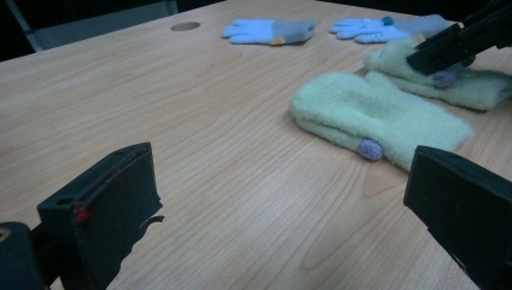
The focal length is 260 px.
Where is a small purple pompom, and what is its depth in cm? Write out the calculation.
Location: (370, 150)
Edges: (361, 141), (379, 158)
Size in pixels = √((379 − 361)² + (158 − 141)²) = 25 px
True size ≈ 1.5 cm
Distance from the camera = focal length × true size / size in pixels = 260 × 1.5 / 25 = 15.6 cm
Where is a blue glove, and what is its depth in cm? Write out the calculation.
Location: (249, 32)
Edges: (224, 32), (313, 32)
Size in pixels = 313 − 224 = 89 px
True size ≈ 12.7 cm
Distance from the camera = focal length × true size / size in pixels = 260 × 12.7 / 89 = 37.1 cm
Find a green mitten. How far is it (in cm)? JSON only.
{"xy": [353, 109], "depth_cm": 18.6}
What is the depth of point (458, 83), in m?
0.217
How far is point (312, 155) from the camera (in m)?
0.183
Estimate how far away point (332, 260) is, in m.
0.126
